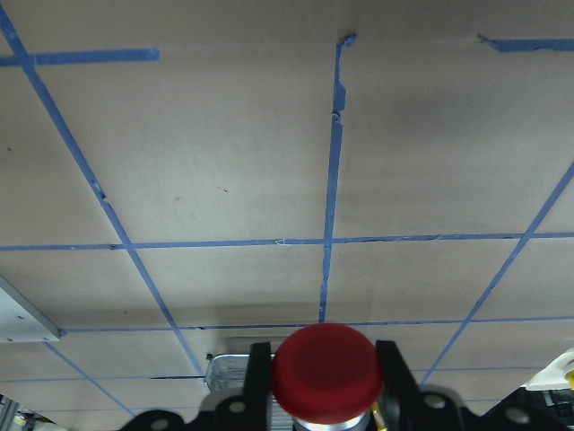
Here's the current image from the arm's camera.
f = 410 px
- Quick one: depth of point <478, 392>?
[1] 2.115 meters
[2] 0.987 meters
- 2
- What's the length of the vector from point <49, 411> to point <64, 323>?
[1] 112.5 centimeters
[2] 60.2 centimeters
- 2
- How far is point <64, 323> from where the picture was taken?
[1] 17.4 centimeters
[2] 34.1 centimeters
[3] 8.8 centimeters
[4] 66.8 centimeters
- 4
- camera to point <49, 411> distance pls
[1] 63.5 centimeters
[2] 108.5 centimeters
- 2
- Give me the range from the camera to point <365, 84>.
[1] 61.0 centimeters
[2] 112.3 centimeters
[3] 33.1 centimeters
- 3
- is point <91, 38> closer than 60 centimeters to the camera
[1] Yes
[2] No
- 1
